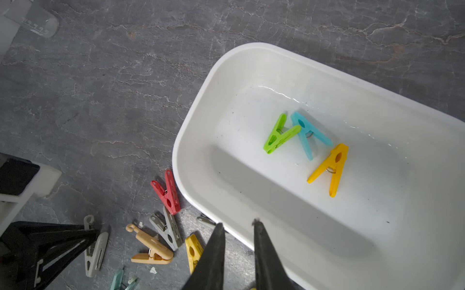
How far left/right must the TCP travel to sit in line with the storage box at (201, 120)?
=> 38 mm left.
The blue clothespin at (308, 135): offset from the fingertips, in the hand frame?
=> 86 mm right, 5 mm up, 118 mm forward.
which direction should the robot hand go, and how much, to face the green clothespin at (279, 135) straight on
=> 51 mm right, 6 mm up.
Are the gripper fingertips closer than 90 mm to the yellow clothespin at (332, 168)?
=> No.
up or down, end-effector frame, gripper line to the storage box at (201, 120), how far
=> 27 mm up.
